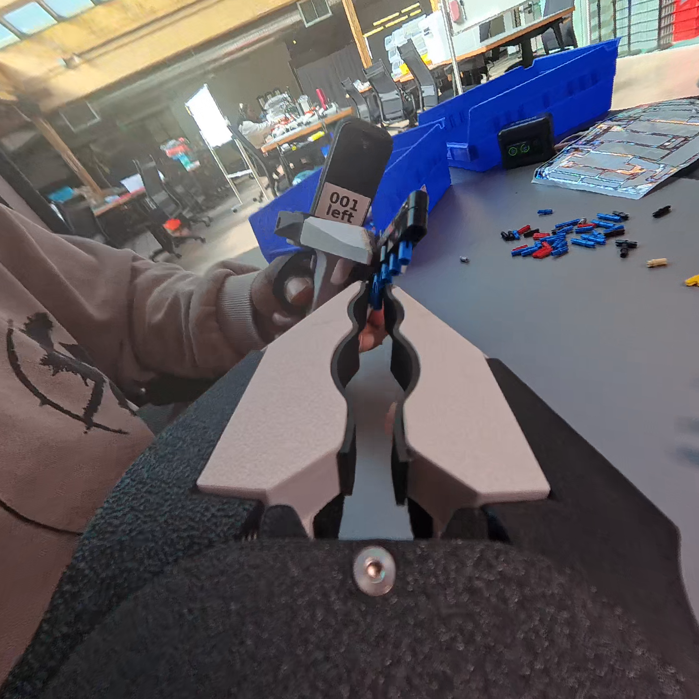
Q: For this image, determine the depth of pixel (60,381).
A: Around 27.1 centimeters
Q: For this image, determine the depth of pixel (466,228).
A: Around 44.1 centimeters
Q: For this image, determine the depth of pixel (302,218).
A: Around 19.6 centimeters
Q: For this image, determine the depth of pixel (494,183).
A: Around 51.6 centimeters
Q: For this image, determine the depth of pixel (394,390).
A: Around 28.2 centimeters
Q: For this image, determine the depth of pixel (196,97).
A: Around 388.8 centimeters
